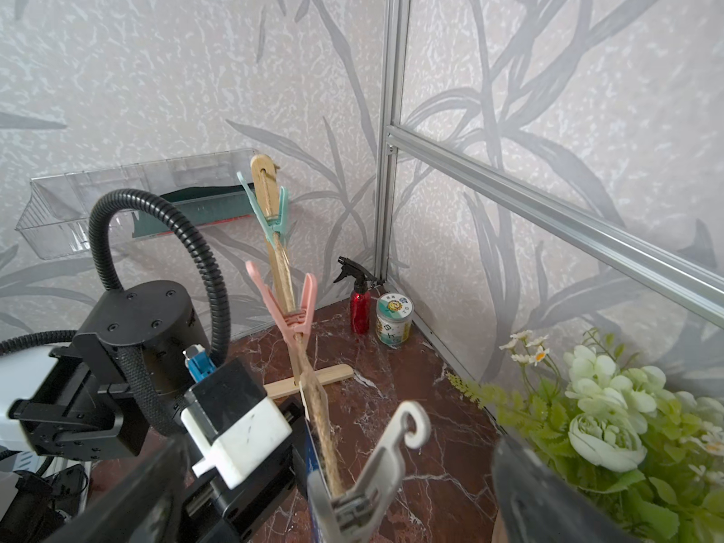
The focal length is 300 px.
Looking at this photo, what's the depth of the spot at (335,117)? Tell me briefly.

Along the camera's viewing axis, the spot at (335,117) is 63.0 centimetres out.

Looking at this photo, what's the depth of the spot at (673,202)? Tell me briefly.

Along the camera's viewing axis, the spot at (673,202) is 33.8 centimetres out.

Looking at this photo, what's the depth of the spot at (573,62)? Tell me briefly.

Along the camera's viewing axis, the spot at (573,62) is 37.7 centimetres out.

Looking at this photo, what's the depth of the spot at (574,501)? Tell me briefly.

Along the camera's viewing axis, the spot at (574,501) is 7.0 centimetres out.

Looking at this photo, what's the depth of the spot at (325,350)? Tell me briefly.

Along the camera's viewing axis, the spot at (325,350) is 71.2 centimetres out.

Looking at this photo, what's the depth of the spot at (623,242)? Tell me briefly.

Along the camera's viewing axis, the spot at (623,242) is 35.5 centimetres out.

